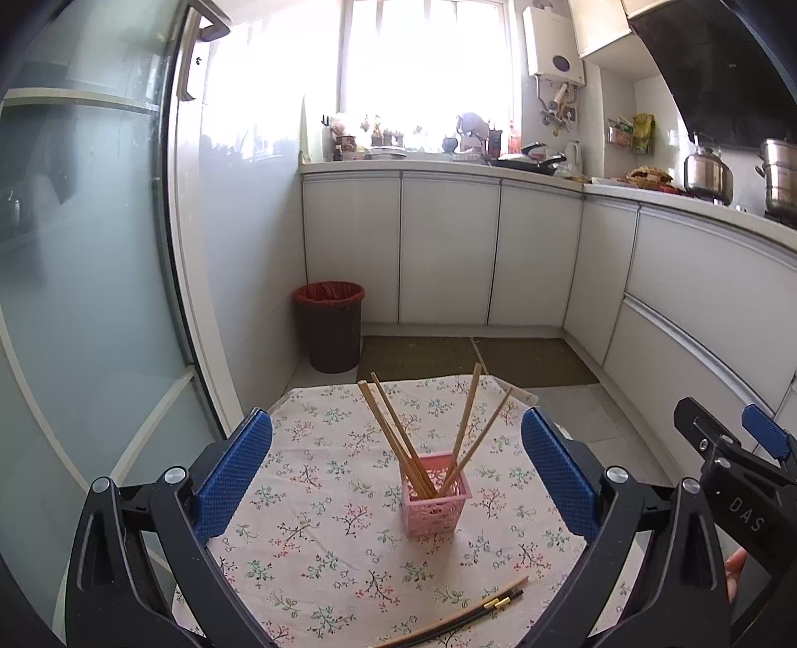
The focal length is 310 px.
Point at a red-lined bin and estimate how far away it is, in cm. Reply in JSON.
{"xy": [330, 333], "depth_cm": 108.5}
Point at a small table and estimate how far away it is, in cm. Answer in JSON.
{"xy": [319, 549], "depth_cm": 32.0}
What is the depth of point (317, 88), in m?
1.097
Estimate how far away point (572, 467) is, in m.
0.070
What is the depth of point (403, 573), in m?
0.293
